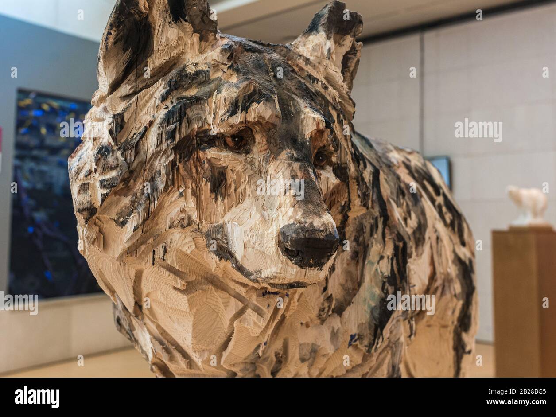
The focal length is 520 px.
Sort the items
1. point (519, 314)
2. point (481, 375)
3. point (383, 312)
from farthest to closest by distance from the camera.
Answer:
point (481, 375)
point (519, 314)
point (383, 312)

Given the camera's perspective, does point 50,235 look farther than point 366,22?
Yes

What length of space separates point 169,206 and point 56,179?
2.90 metres

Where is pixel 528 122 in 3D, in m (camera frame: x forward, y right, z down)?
(3.82, 1.84, -0.63)

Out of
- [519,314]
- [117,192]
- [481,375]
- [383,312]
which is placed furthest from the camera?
[481,375]

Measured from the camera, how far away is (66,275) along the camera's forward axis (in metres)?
3.67

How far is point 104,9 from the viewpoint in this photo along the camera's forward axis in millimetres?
2561

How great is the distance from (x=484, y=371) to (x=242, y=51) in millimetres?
3030

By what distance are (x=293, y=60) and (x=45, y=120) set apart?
9.26 feet

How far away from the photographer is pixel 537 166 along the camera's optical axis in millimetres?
3804

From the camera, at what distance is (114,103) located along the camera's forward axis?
107 cm

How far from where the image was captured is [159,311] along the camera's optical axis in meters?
1.13

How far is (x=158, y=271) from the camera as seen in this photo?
1.05 meters

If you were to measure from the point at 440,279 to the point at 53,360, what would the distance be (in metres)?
2.80

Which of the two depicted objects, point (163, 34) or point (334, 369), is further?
point (334, 369)

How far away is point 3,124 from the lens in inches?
128

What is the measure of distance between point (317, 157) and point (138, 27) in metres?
0.45

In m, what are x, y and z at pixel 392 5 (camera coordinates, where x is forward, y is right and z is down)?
(2.35, 0.52, -0.91)

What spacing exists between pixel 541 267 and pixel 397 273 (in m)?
1.39

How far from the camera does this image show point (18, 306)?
330 cm

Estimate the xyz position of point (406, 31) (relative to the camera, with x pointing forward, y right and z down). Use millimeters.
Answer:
(2899, 719, -985)

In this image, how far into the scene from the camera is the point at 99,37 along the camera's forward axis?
3558 mm

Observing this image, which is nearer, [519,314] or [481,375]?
[519,314]
